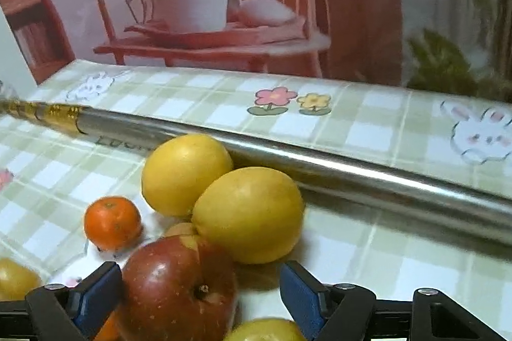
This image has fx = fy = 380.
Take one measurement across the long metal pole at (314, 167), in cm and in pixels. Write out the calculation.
Physical size ≈ 2.6 cm
Edge pixels: (309, 189), (320, 150)
Size in the image = √((320 - 309)² + (189 - 150)²) = 41 px
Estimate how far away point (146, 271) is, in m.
0.158
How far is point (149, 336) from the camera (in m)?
0.149
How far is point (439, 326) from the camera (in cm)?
7.2
